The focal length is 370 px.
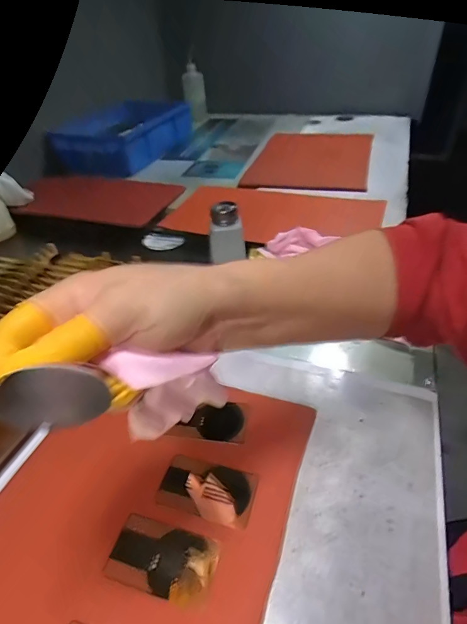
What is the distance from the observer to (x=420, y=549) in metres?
0.300

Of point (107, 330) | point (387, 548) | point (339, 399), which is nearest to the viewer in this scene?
point (107, 330)

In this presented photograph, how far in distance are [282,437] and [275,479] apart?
0.047 metres

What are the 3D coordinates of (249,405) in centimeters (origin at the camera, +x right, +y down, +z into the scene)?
(1.7, 10.2, 40.6)

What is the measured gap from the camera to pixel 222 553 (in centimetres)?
30.0

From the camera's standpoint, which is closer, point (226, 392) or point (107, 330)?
point (107, 330)

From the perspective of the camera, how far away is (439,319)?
0.256m

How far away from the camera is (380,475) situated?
0.349 meters

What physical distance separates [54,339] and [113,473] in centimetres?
25.2

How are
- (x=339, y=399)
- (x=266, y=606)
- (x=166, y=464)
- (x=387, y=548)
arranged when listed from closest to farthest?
(x=266, y=606) < (x=387, y=548) < (x=166, y=464) < (x=339, y=399)

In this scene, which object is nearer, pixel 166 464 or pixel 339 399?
pixel 166 464

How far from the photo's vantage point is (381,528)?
0.315 m

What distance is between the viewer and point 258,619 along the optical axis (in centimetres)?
27.1

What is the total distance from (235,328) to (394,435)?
0.873 feet

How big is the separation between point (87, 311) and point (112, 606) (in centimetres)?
24.7

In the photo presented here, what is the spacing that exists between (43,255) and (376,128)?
115.6 centimetres

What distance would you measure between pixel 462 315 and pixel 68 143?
997 mm

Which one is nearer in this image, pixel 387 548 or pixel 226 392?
pixel 387 548

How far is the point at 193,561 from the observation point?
29.6 cm

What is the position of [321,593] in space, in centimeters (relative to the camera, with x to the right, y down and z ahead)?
(6.7, 21.3, 28.3)

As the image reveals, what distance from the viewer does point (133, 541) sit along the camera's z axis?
0.312 meters

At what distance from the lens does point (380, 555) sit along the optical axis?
300mm

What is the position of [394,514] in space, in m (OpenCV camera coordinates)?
(0.139, 0.174, 0.321)
